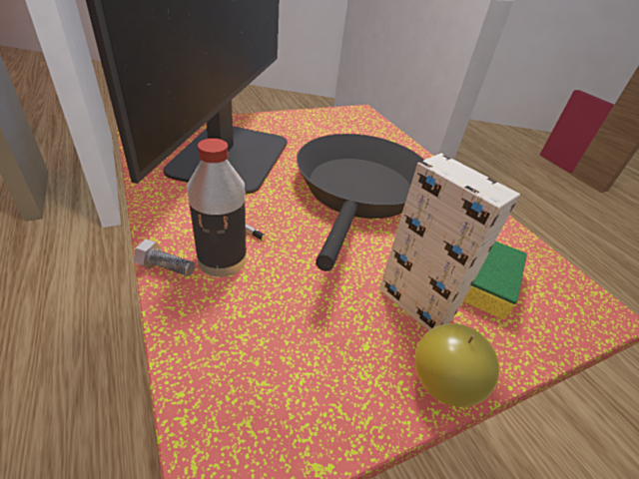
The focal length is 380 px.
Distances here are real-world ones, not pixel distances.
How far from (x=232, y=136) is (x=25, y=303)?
1.076m

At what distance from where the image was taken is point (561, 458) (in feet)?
3.510

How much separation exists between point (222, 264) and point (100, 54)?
0.812 feet

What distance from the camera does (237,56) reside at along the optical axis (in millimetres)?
627

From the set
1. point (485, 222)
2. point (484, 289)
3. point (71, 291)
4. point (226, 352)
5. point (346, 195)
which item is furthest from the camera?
point (71, 291)

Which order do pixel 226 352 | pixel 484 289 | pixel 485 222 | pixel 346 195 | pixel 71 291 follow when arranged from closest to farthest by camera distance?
pixel 485 222 < pixel 226 352 < pixel 484 289 < pixel 346 195 < pixel 71 291

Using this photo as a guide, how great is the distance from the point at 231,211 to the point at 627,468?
1.349 meters

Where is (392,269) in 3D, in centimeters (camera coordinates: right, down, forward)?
(8.9, 3.7, 45.8)

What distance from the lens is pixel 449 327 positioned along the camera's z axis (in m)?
0.371

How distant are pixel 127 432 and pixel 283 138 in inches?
34.26

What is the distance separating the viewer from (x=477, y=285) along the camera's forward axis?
466mm

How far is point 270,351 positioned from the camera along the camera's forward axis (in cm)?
40.6

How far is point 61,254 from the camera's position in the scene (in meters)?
1.451

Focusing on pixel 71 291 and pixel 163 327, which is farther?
pixel 71 291

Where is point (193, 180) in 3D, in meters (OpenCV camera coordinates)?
(-0.137, -0.064, 0.410)

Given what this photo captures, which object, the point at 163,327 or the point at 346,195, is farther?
the point at 346,195

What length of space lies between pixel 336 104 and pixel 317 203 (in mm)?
1630

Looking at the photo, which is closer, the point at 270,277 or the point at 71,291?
the point at 270,277

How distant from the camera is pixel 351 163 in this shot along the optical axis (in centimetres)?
73.5

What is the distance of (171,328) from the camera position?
0.415 metres

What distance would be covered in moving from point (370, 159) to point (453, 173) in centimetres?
39.7

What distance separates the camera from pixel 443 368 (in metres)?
0.345

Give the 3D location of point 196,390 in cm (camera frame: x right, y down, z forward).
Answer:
(-11.9, 14.6, 36.6)
